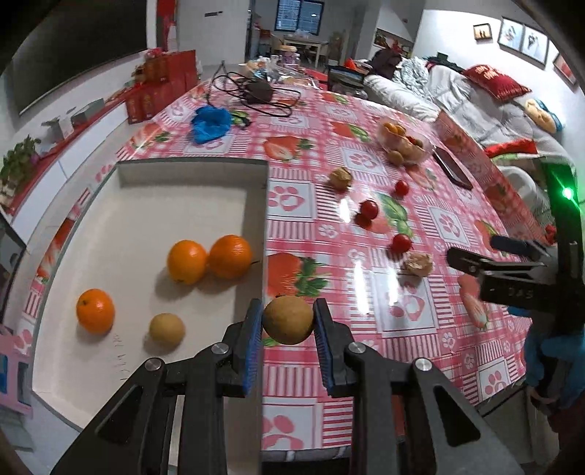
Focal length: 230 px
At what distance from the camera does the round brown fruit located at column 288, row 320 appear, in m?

0.098m or so.

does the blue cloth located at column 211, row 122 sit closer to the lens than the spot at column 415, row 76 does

yep

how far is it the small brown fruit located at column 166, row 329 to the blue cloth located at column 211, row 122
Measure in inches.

14.2in or so.

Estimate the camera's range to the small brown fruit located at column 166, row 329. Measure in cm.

About 13.3cm.

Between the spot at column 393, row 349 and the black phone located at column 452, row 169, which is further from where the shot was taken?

The black phone located at column 452, row 169 is farther.

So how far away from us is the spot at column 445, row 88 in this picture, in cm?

The depth is 139.8cm.

